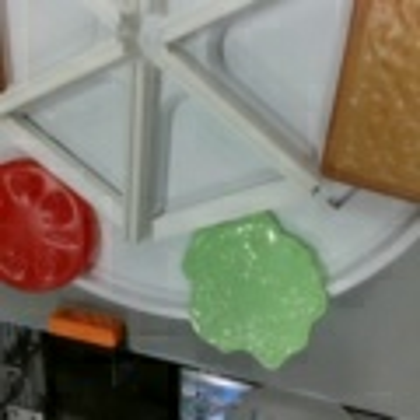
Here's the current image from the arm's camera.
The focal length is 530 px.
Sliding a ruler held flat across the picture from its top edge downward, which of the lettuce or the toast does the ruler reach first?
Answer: the toast
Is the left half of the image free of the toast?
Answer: yes
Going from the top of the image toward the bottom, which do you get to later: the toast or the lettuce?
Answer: the lettuce
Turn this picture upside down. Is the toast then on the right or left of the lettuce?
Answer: left
